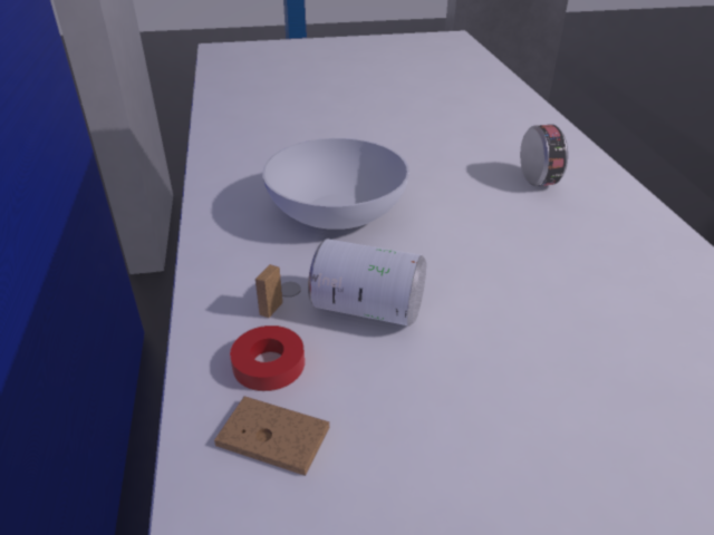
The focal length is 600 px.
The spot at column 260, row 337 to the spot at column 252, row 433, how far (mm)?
107

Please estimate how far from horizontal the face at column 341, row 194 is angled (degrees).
5

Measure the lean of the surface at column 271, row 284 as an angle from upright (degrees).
1

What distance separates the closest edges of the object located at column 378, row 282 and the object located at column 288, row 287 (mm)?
25

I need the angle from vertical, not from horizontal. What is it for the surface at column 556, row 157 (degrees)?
22

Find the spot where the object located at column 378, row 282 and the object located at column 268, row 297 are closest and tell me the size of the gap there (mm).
36

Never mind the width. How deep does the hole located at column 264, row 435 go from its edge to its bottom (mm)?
5

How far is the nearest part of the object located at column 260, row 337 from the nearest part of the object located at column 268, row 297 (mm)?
31

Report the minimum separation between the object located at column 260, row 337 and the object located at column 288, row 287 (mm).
67

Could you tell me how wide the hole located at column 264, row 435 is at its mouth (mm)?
14

